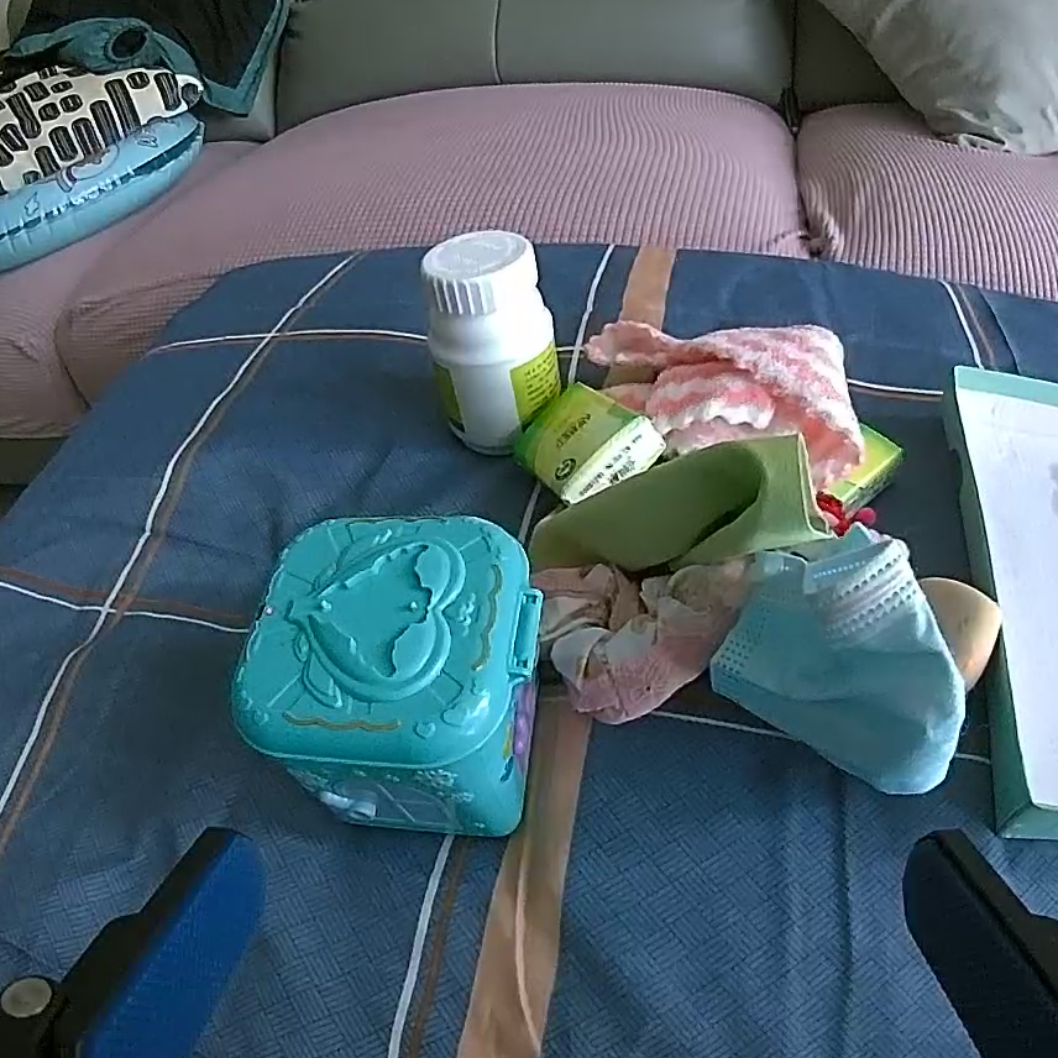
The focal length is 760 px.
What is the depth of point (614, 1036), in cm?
20.0
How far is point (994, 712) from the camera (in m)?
0.245
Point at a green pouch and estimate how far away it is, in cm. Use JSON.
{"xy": [708, 507], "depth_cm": 23.8}
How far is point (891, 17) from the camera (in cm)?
62.1
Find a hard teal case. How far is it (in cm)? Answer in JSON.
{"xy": [386, 668], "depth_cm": 19.2}
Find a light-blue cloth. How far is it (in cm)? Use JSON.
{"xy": [839, 656], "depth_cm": 19.3}
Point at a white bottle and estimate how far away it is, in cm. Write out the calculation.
Position in the image: (496, 361)
Edges: (430, 354), (553, 330)
Span in the image = sqrt((553 - 430)^2 + (354 - 330)^2) = 125 px
Actual span ≈ 5.6 cm
Distance from the camera = focal length * actual span / span in the image = 760 * 5.6 / 125 = 34.0 cm
